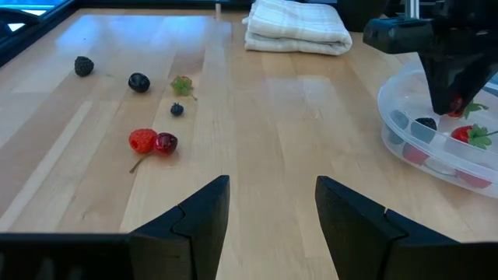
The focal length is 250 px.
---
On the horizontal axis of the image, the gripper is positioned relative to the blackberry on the right.
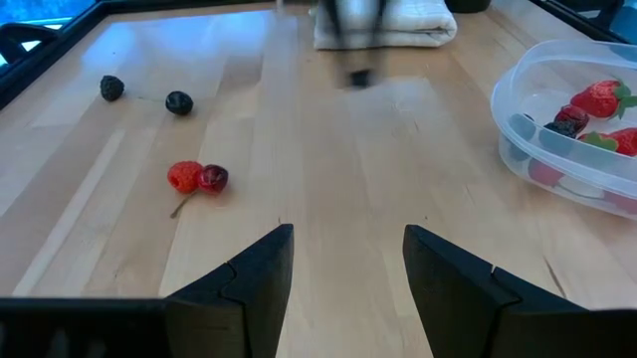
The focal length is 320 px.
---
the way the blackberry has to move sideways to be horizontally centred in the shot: right.
